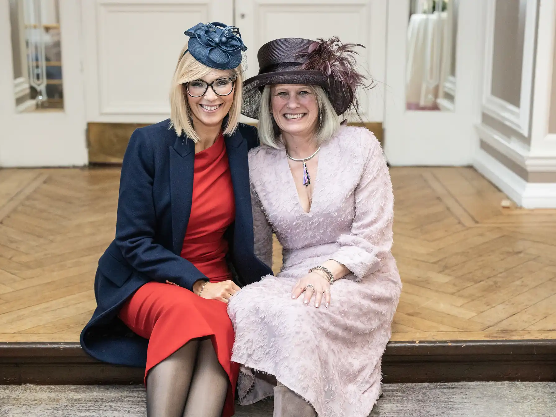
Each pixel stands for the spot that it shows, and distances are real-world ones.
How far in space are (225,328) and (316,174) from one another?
0.52 meters

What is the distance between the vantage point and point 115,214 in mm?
3518

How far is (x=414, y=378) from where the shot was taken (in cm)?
223

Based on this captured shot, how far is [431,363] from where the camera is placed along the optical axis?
2.22 m

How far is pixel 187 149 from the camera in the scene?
2.08 meters

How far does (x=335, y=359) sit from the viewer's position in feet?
6.30

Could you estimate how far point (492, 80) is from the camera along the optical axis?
4.23 metres

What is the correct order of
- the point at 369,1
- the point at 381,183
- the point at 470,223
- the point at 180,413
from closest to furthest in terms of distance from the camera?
the point at 180,413
the point at 381,183
the point at 470,223
the point at 369,1

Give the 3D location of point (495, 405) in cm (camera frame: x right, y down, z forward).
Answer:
(61, 55, 209)

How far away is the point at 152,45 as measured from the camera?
4368 mm

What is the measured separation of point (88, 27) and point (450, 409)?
10.5 ft

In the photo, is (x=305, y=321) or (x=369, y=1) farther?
(x=369, y=1)

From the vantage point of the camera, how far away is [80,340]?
2119 mm

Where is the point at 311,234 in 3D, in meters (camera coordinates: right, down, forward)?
(0.09, 0.07, 2.13)

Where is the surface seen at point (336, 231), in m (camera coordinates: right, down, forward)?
(0.17, 0.07, 2.13)

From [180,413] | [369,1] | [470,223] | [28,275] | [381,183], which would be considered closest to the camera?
[180,413]

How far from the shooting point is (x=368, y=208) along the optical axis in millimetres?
2080

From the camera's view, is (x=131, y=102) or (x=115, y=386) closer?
(x=115, y=386)

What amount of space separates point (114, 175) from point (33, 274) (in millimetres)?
1596

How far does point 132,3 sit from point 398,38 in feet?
5.10

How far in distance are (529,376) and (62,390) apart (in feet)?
4.57

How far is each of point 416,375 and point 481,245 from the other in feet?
3.24
